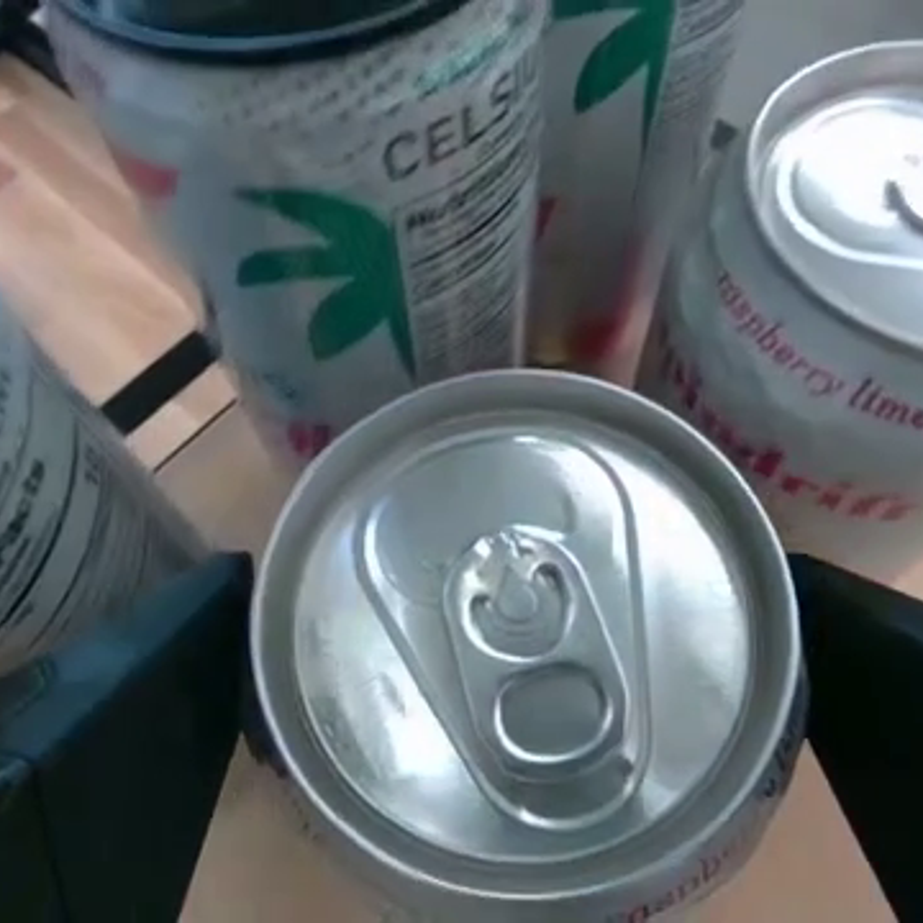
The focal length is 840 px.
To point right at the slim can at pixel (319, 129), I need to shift 2.4 centimeters to the left and 5.7 centimeters up.
